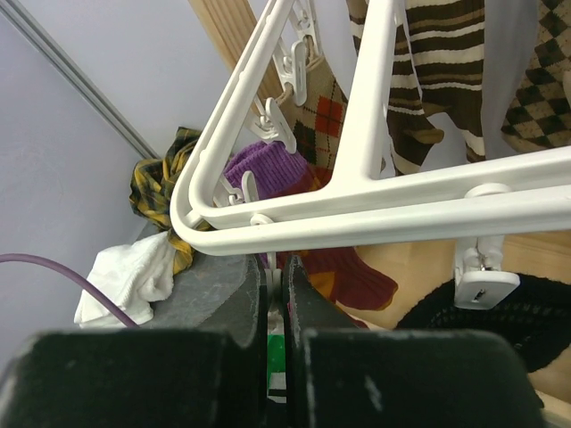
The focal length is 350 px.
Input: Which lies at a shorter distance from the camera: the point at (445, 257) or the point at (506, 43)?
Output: point at (506, 43)
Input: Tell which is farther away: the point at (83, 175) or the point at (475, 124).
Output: point at (83, 175)
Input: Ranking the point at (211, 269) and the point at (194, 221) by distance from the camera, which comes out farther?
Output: point at (211, 269)
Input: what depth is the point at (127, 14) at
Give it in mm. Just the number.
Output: 624
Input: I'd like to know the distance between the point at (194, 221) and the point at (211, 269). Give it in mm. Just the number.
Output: 603
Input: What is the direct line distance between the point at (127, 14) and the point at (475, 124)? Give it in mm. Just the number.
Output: 610
